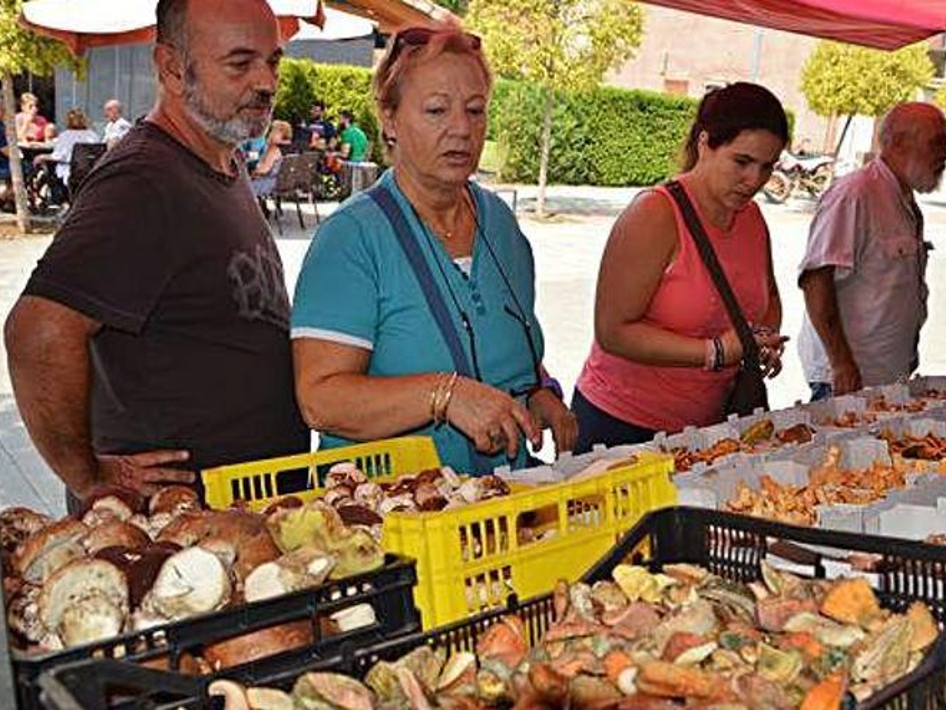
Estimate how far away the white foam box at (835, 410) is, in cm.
308.6
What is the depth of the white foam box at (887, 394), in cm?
327.9
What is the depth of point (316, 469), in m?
1.864
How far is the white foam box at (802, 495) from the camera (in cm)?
214.3
